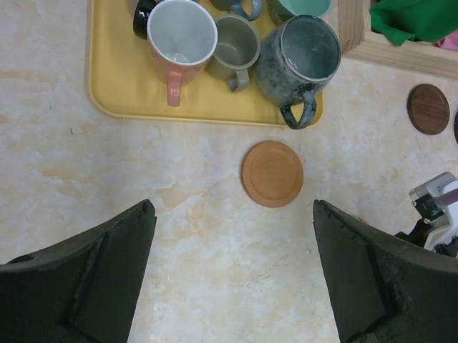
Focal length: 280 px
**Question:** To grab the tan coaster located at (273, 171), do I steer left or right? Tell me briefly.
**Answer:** My answer: right.

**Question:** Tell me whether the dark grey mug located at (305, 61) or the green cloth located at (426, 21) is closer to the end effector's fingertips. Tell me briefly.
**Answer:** I'd say the dark grey mug.

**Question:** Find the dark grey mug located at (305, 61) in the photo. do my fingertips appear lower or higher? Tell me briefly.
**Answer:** In the photo, the fingertips appear lower than the dark grey mug located at (305, 61).

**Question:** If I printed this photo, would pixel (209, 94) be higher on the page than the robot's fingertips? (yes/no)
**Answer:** Yes.

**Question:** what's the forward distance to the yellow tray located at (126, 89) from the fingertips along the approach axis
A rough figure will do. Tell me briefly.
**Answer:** Around 208 mm forward.

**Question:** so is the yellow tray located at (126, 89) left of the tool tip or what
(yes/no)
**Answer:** yes

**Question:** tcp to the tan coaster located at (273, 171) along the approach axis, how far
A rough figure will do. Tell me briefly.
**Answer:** Roughly 162 mm.

